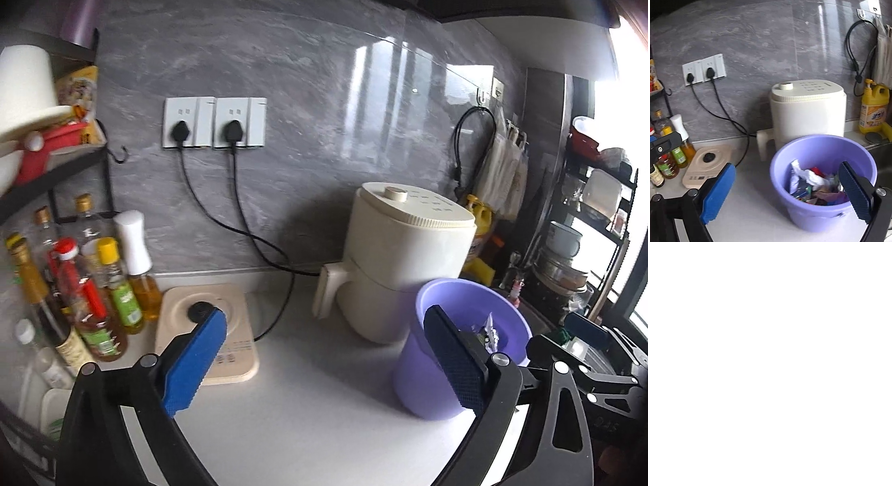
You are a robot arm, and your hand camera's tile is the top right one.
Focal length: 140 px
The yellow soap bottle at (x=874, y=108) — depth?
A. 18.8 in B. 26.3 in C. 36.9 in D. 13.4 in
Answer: A
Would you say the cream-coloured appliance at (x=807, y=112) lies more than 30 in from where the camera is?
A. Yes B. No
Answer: B
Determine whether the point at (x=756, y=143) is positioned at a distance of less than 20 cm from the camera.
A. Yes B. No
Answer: B
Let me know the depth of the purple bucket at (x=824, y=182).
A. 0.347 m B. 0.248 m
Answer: B
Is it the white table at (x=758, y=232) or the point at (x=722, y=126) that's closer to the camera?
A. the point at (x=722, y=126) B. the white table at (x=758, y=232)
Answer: B
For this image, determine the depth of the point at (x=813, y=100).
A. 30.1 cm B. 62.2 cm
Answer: A
